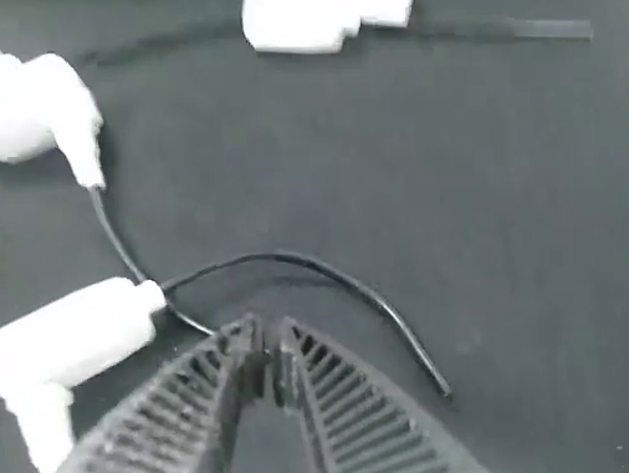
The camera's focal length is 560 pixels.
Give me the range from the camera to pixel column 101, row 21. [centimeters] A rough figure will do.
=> 28 cm
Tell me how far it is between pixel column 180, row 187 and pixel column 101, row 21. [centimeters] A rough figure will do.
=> 11 cm
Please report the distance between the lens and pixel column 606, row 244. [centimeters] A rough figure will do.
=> 22 cm
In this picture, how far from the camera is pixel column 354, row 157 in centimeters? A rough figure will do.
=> 24 cm
